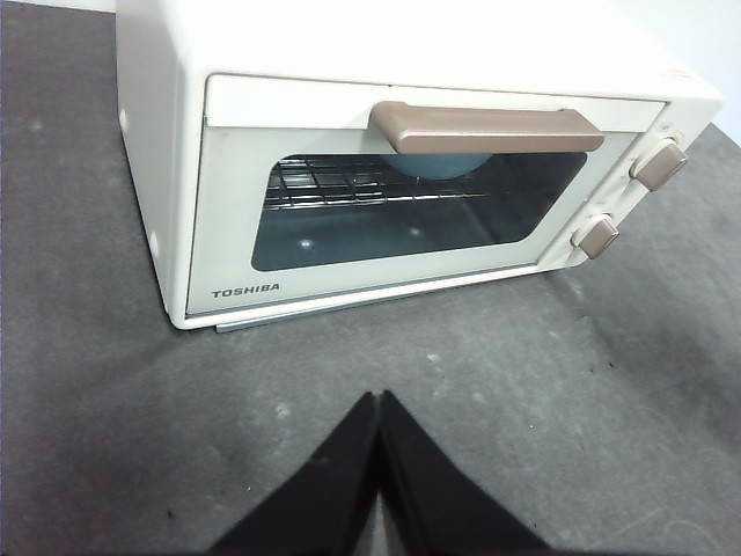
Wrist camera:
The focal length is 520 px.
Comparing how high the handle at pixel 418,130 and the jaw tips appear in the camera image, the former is higher.
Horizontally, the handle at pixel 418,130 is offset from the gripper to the right.
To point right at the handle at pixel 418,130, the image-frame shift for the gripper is up.
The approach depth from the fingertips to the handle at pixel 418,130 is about 13.7 cm.
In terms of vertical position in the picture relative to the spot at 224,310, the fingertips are further down.
